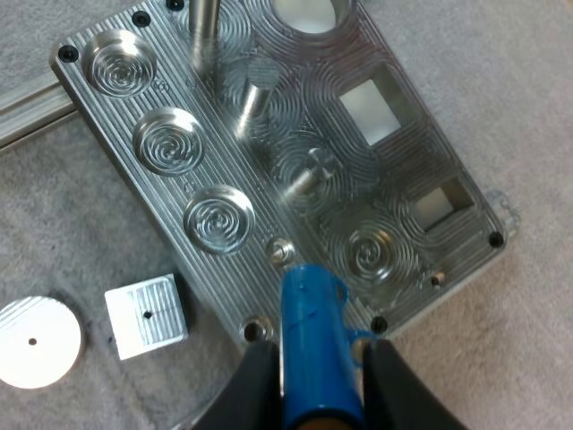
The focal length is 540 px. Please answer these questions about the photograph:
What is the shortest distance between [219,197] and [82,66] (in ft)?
0.34

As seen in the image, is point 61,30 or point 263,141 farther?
point 61,30

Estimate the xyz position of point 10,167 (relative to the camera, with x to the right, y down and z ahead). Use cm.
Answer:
(-17.7, -3.5, 34.4)

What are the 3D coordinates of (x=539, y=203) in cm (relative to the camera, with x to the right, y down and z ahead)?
(18.9, -1.5, 42.4)

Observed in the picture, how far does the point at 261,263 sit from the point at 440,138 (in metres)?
0.14

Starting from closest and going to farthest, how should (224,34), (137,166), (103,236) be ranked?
(137,166)
(224,34)
(103,236)

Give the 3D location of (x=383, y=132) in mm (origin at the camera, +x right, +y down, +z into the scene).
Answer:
(60, -61, 362)

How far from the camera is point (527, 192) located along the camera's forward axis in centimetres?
42.3

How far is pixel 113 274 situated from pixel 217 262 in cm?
8.3

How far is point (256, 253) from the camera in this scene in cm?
31.3

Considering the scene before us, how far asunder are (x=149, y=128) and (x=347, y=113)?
0.393ft

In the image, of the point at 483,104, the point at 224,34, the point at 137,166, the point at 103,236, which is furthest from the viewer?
the point at 483,104

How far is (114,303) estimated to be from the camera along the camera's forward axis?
12.56 inches

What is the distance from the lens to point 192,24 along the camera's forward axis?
1.037 ft

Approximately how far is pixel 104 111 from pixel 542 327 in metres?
0.34

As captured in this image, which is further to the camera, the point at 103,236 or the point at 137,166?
the point at 103,236

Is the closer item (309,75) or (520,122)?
(309,75)

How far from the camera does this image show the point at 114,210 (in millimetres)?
354

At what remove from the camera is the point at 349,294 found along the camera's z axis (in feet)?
1.06

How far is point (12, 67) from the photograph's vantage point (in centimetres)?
35.3

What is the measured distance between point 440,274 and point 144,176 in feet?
0.61

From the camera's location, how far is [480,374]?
393 mm

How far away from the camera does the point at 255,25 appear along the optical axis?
333mm
